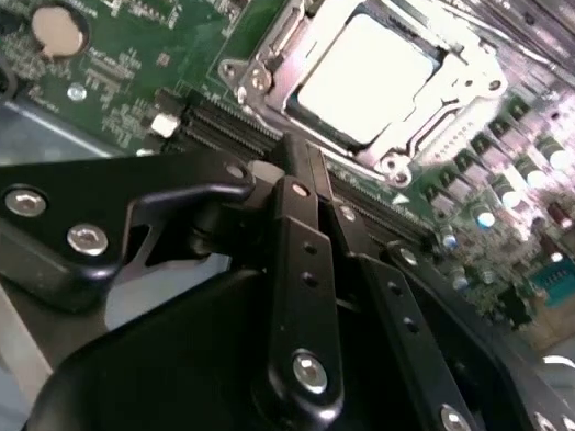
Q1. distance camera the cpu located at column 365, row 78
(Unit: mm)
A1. 172

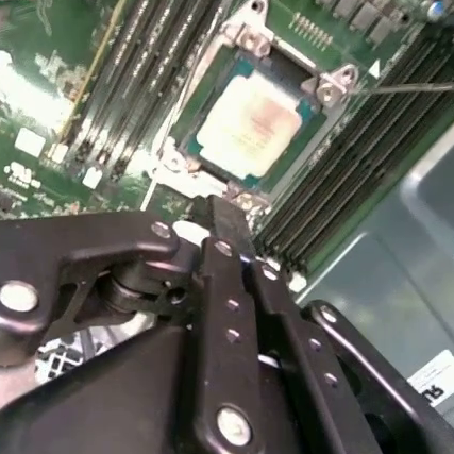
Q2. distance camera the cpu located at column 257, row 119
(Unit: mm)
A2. 211

